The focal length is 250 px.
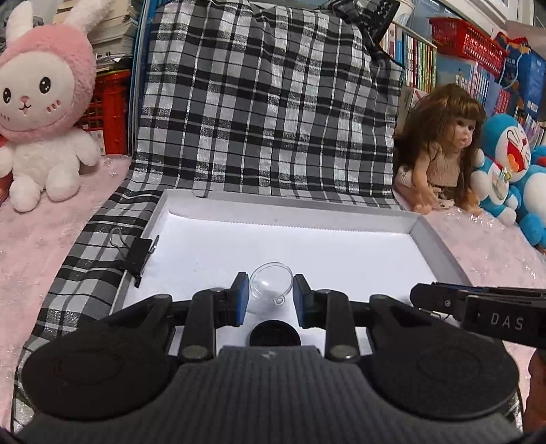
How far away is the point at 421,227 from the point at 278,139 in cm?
22.3

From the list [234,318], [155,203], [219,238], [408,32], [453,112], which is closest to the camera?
[234,318]

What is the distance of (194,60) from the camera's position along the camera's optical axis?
27.4 cm

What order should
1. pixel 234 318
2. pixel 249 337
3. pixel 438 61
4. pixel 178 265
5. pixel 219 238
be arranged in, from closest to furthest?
1. pixel 234 318
2. pixel 249 337
3. pixel 178 265
4. pixel 219 238
5. pixel 438 61

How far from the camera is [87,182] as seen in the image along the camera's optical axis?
0.932ft

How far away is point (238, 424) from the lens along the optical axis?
0.121 ft

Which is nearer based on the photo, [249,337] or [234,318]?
[234,318]

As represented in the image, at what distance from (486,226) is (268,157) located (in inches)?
17.25

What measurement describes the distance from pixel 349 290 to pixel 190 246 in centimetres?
14.8

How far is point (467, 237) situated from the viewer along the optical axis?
324mm

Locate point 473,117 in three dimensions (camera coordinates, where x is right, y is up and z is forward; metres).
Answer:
(0.341, 0.167, 0.298)

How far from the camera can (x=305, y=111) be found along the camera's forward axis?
0.34 meters

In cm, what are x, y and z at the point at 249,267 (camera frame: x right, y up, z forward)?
(-1.8, -4.3, 21.5)

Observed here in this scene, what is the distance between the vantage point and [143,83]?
28.7cm

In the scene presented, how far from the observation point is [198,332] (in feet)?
0.23

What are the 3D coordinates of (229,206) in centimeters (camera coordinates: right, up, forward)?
(-4.0, 1.1, 25.3)

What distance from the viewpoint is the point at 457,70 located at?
389 millimetres

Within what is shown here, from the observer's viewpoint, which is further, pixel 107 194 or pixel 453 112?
pixel 453 112

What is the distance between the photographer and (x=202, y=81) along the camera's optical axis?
290 mm

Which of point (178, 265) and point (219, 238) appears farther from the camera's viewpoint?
point (219, 238)

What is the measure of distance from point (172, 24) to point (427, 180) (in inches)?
18.71

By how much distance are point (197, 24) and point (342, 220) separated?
1.017 ft

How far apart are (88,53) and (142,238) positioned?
23.7cm
